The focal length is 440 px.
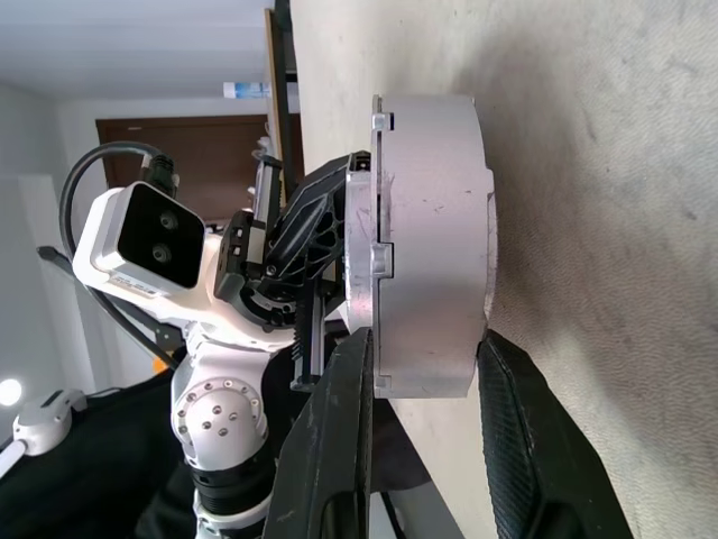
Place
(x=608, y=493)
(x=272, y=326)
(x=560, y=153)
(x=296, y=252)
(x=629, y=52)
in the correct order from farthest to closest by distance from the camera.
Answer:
(x=272, y=326) > (x=296, y=252) > (x=560, y=153) > (x=629, y=52) > (x=608, y=493)

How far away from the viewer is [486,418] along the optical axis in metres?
0.086

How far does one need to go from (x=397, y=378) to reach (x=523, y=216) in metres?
0.060

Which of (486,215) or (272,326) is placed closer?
(486,215)

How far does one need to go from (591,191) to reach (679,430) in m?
0.051

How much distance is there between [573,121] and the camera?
10.1 cm

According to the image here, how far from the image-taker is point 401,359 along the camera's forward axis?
97 mm

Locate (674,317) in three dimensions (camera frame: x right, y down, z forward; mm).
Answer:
(61, 9, 82)

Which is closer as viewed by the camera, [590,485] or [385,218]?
[590,485]

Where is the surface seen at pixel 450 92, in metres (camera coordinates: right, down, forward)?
(0.036, -0.066, 0.162)

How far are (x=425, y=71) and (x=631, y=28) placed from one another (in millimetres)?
105

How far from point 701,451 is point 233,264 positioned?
0.151 m

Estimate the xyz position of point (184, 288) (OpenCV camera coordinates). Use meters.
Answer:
(-0.068, 0.007, 0.177)

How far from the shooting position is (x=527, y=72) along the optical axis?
0.117m

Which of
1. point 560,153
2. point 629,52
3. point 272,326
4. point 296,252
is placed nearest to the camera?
point 629,52

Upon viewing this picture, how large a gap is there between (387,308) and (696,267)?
0.056m

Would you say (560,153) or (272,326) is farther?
(272,326)

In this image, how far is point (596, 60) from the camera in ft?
0.305

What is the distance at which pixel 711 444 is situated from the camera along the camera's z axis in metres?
0.079

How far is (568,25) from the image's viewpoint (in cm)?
10.1

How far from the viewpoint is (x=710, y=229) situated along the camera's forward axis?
7.4 centimetres

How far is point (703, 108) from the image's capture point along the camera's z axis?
7.3cm

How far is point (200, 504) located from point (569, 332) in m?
0.291
